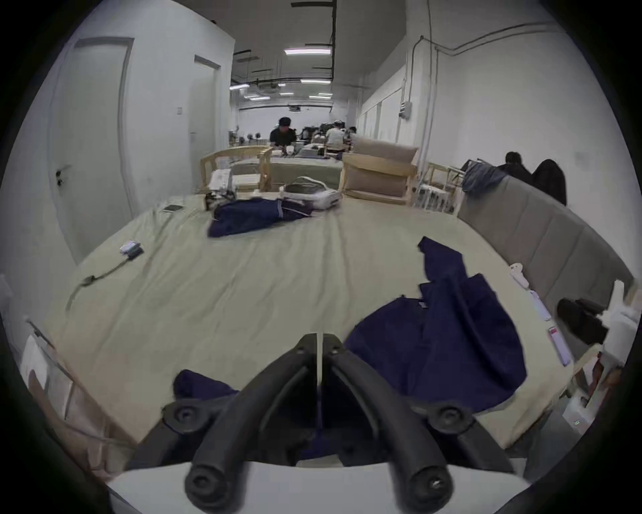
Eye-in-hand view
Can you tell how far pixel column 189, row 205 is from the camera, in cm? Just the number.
84.3
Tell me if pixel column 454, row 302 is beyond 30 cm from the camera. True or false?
True.
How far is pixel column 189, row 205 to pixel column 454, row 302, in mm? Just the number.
1189
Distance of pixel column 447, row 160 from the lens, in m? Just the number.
2.841
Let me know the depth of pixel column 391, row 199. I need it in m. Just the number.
1.252
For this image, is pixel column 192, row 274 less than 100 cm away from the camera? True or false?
True.
